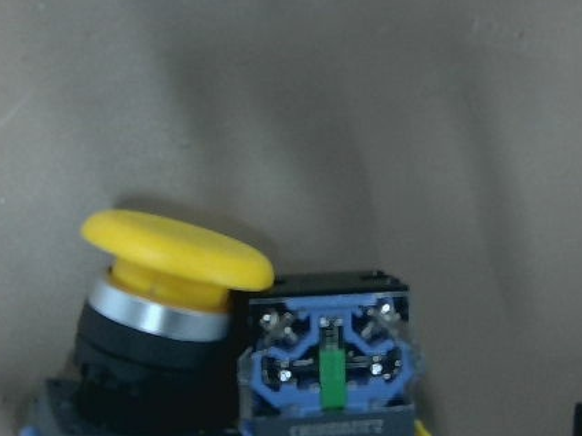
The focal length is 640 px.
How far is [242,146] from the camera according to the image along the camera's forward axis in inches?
5.96

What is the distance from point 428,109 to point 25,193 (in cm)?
9.6

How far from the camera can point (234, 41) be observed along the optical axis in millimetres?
149

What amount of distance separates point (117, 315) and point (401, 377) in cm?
5.4

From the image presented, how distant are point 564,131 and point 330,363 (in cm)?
8.5

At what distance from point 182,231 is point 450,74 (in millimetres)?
75

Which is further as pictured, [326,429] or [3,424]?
[3,424]

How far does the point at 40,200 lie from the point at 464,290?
0.103 m

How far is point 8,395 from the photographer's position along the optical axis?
6.04 inches

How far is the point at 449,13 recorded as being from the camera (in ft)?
0.495

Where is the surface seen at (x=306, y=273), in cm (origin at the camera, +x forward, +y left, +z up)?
(15.5, -0.4, -1.3)

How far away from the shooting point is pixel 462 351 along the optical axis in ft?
0.519

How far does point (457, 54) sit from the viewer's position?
152mm

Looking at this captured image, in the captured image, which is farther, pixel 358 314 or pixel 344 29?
pixel 344 29

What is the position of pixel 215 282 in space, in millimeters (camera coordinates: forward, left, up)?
(123, 14, -12)

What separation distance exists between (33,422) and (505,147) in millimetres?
119

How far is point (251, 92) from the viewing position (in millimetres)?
150

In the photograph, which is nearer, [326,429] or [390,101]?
[326,429]

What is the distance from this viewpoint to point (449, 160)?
6.07 inches

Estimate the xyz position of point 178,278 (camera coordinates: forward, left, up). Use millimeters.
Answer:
(122, 21, -11)

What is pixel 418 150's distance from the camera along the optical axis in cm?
15.4
